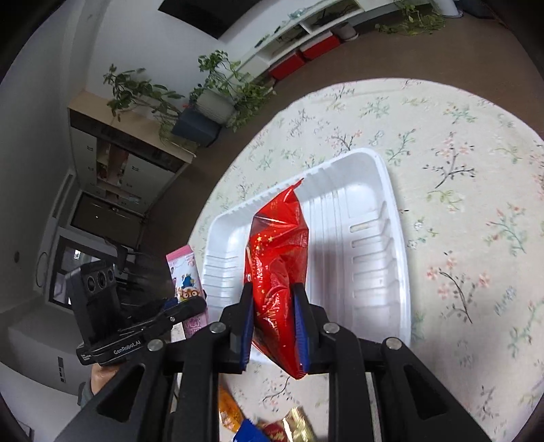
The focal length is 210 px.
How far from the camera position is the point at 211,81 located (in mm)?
1522

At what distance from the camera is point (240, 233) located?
319mm

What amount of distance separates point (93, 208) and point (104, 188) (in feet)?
2.675

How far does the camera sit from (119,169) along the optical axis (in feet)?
9.832

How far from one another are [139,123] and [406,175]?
124.54 inches

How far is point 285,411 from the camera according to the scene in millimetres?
165

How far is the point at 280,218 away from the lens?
126 millimetres

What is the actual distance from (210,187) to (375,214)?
1.853 m

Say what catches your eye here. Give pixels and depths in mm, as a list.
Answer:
- crinkly red foil snack bag (277, 258): 111 mm

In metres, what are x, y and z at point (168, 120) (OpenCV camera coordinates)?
(-1.270, -1.413, 2.022)

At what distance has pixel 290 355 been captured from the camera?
92 millimetres

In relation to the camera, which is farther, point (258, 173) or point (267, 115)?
point (267, 115)

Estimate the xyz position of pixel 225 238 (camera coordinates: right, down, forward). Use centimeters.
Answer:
(-7.6, 0.4, 33.1)

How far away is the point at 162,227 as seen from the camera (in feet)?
9.389

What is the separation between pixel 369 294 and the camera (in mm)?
155

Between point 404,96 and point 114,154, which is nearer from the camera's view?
point 404,96

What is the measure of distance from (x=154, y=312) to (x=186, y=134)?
2.479 meters

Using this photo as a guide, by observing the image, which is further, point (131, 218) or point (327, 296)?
point (131, 218)
